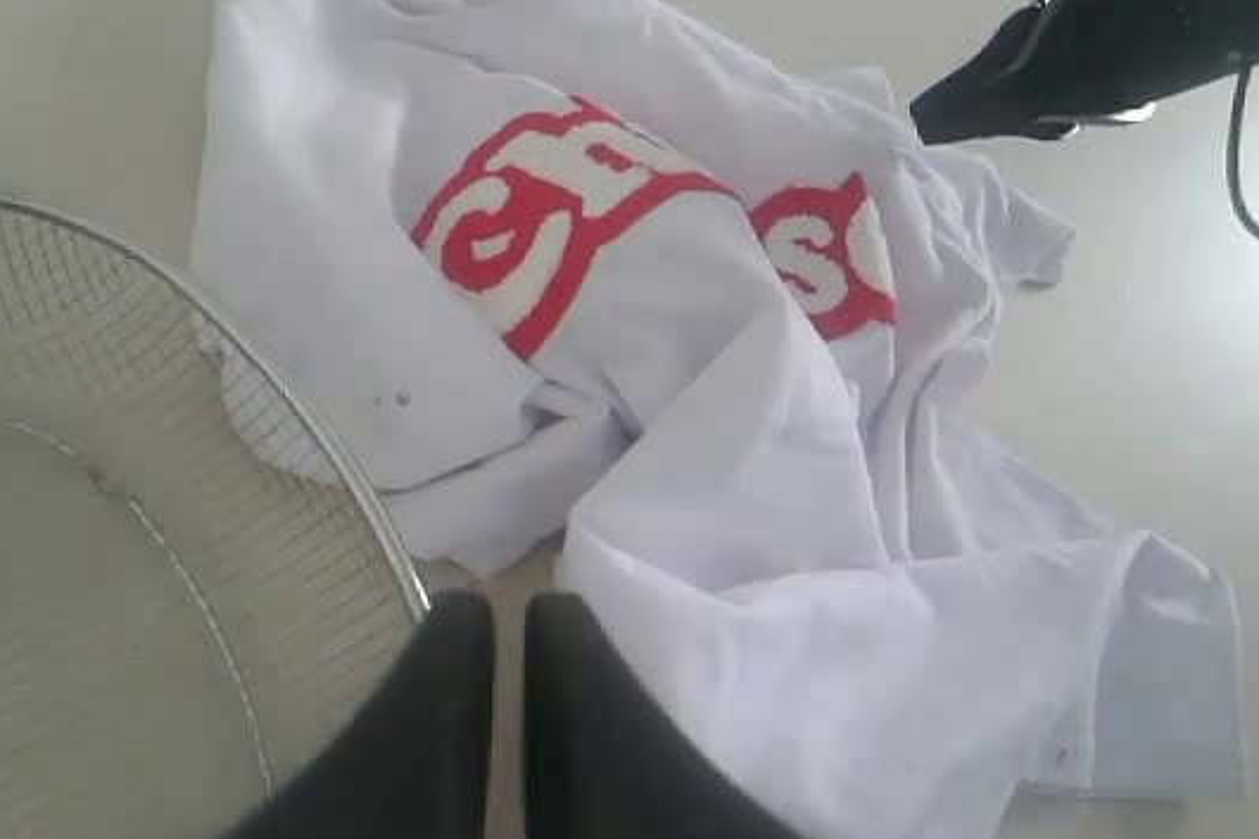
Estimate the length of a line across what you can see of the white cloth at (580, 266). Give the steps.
Physical size: about 52.5 cm
Opposite edges: (219, 4), (1244, 747)
Size in the image = sqrt((1244 - 219)^2 + (747 - 4)^2) = 1266 px
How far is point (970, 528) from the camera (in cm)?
50.2
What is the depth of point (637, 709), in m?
0.091
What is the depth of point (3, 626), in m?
0.360
